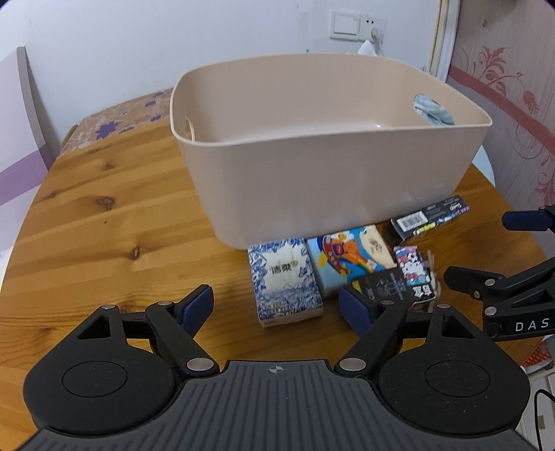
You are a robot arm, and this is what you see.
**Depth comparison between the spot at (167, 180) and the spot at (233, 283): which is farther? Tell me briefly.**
Looks like the spot at (167, 180).

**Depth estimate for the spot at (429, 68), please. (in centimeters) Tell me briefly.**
Approximately 64.4 centimeters.

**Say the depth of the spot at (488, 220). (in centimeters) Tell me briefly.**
It's roughly 24.6 centimeters from the lens.

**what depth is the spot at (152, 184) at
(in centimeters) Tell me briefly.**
The spot at (152, 184) sits about 29.9 centimeters away.

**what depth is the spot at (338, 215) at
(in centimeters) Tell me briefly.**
Roughly 20.1 centimeters.

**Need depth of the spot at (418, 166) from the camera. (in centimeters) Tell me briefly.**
Roughly 17.7 centimeters from the viewpoint.

